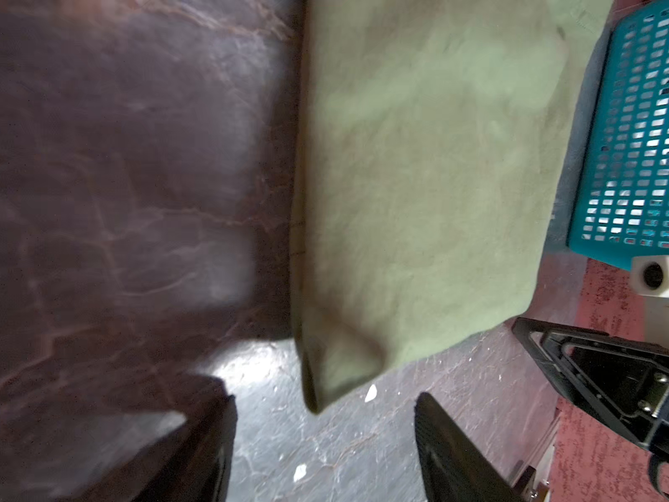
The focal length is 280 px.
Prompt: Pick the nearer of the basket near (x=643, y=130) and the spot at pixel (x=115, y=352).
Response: the spot at pixel (x=115, y=352)

